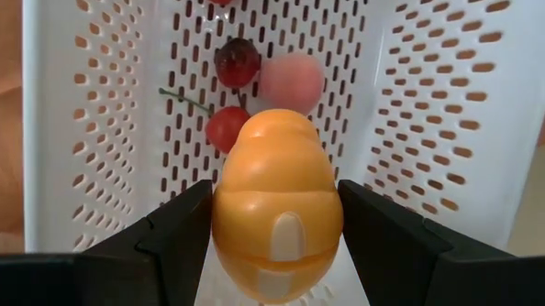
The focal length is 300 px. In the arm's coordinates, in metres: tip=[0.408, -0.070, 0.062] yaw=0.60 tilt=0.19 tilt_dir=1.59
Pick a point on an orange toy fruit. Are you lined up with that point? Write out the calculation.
Orange toy fruit: pixel (273, 201)
Going straight down, the gripper lands at: (280, 195)
Error right in the picture ≈ -0.006 m
Error up in the picture ≈ 0.008 m, after correcting for the viewing angle (in raw pixels, the point is below the landing spot)
Picture right, in the arm's axes = (cos(yaw), sin(yaw)) = (cos(0.60), sin(0.60)) = (0.825, 0.565)
Picture up, in the arm's axes = (-sin(yaw), cos(yaw)) = (-0.565, 0.825)
Move = error right × picture right + error up × picture up = -0.006 × (0.825, 0.565) + 0.008 × (-0.565, 0.825) = (-0.009, 0.003) m
Goal = tip + move = (0.408, -0.070) + (-0.009, 0.003) = (0.399, -0.067) m
Distance to move = √((-0.009)² + 0.003²) = 0.009 m
Lined up (within 0.02 m)? 0.009 < 0.02, so yes
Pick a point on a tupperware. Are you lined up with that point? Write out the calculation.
Tupperware: pixel (398, 114)
Going straight down, the gripper lands at: (280, 195)
Error right in the picture ≈ 0.071 m
Error up in the picture ≈ 0.026 m
Picture right, in the arm's axes = (cos(yaw), sin(yaw)) = (cos(0.60), sin(0.60)) = (0.825, 0.565)
Picture up, in the arm's axes = (-sin(yaw), cos(yaw)) = (-0.565, 0.825)
Move = error right × picture right + error up × picture up = 0.071 × (0.825, 0.565) + 0.026 × (-0.565, 0.825) = (0.044, 0.062) m
Goal = tip + move = (0.408, -0.070) + (0.044, 0.062) = (0.452, -0.008) m
Distance to move = √(0.044² + 0.062²) = 0.076 m
Lined up (within 0.02 m)? 0.076 ≥ 0.02, so no
